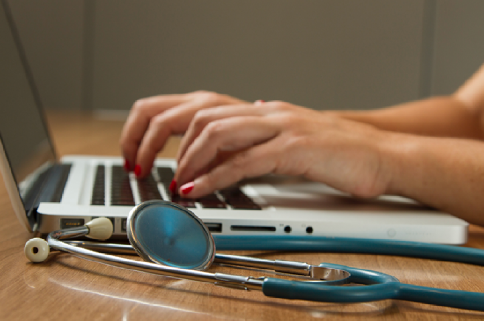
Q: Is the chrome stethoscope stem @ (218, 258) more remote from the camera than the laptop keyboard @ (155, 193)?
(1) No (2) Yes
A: 1
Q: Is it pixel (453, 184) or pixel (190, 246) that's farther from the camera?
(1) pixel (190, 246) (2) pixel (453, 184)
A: 2
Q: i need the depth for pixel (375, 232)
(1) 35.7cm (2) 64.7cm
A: 1
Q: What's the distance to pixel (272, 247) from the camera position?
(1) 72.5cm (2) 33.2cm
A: 2
